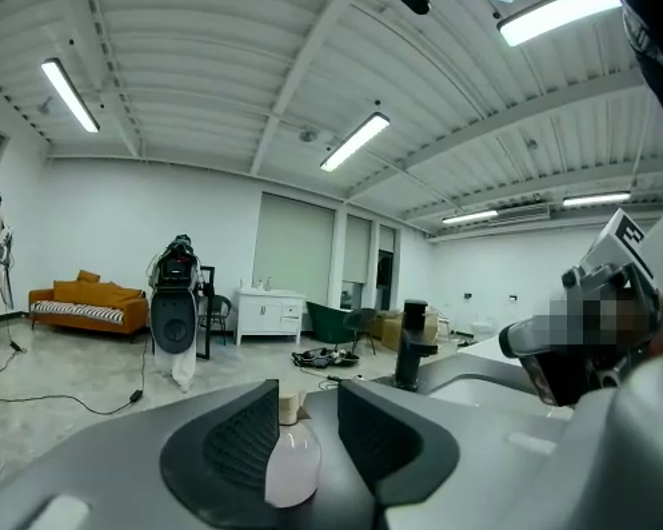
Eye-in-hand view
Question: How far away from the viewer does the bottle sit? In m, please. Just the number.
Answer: 0.11

